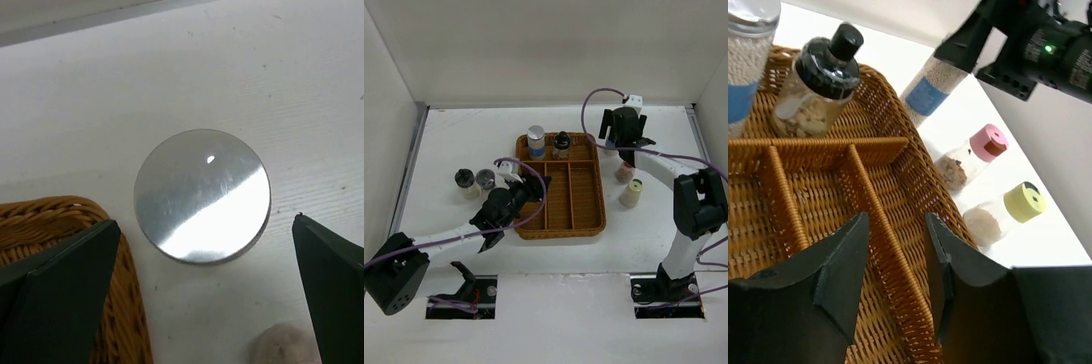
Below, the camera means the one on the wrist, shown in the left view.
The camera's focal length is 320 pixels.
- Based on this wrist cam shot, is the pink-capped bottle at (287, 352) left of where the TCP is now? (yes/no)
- No.
